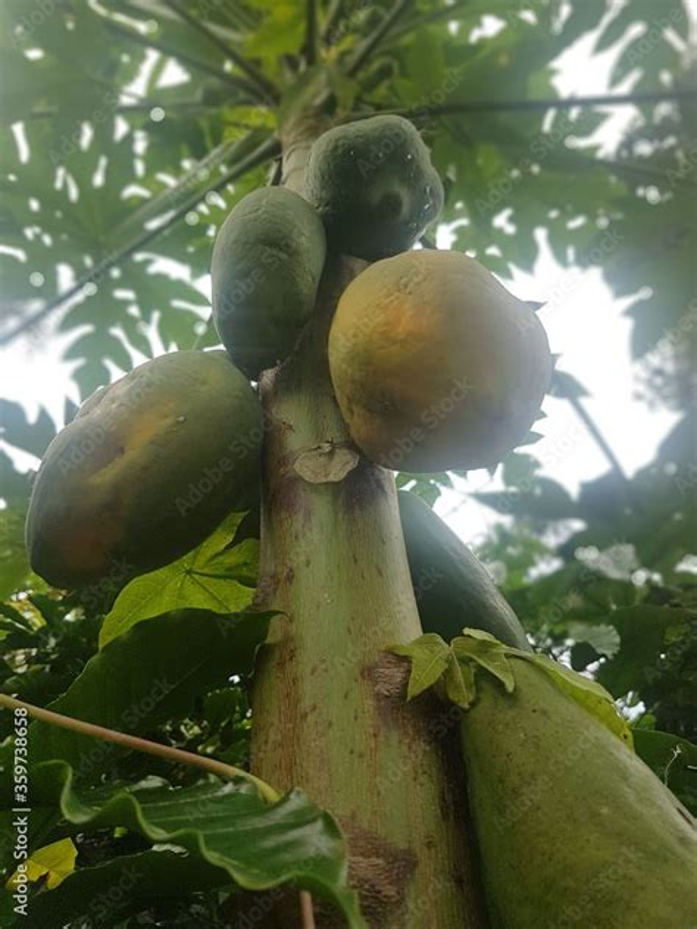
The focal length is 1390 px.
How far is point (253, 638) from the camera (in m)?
1.439
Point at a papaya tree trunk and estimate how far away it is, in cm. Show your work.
Position in the image: (346, 651)
Endpoints: (287, 146), (405, 922)
Apparent size = √((405 − 287)² + (922 − 146)²) = 785 px
Actual size ≈ 80.0 cm
Depth = focal length × actual size / apparent size = 1390 × 80.0 / 785 = 141.7 cm
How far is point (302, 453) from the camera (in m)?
1.605
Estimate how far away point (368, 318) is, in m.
1.539
